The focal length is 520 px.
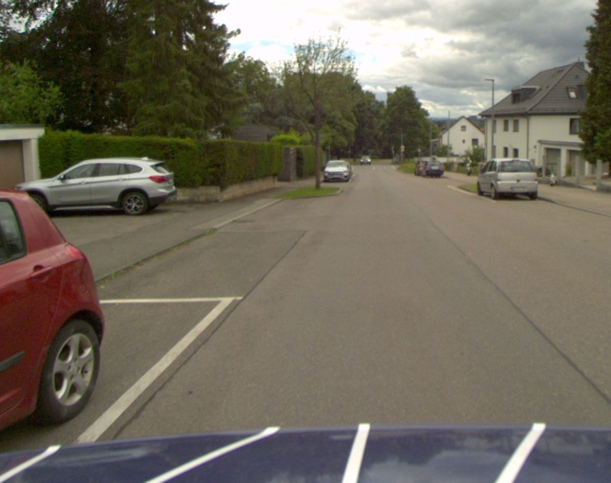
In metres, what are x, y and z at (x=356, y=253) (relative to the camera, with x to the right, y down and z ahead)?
(0.96, 0.20, 9.41)

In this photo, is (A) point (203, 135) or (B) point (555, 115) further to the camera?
(B) point (555, 115)

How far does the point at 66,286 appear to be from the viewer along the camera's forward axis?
141 inches

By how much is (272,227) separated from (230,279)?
5.41 metres

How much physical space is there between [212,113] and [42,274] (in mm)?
22376

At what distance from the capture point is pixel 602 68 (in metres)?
22.0

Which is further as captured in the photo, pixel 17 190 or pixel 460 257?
pixel 17 190

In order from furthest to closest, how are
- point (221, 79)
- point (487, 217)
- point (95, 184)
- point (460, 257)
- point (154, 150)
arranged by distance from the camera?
point (221, 79) > point (154, 150) > point (95, 184) > point (487, 217) > point (460, 257)

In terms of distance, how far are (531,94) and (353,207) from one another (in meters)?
37.3

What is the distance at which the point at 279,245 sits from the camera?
10.6 metres

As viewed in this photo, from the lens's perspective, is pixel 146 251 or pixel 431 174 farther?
pixel 431 174

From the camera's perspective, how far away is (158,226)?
13.8 metres

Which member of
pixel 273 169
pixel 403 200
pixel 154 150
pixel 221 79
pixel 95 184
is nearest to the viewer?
pixel 95 184

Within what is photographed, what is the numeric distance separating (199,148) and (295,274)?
14.0 m

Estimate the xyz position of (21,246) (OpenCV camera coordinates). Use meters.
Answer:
(-1.68, 0.00, 3.38)

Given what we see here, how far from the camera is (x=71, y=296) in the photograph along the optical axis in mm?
3601

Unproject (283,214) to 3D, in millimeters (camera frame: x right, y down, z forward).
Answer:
(-586, -885, 16191)

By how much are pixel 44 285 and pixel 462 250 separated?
286 inches

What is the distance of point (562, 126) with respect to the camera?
42.5m

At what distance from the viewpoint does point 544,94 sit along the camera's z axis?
143 ft

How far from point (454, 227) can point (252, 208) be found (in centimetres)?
769

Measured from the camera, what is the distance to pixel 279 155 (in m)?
27.9

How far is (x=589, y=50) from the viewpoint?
23218 millimetres
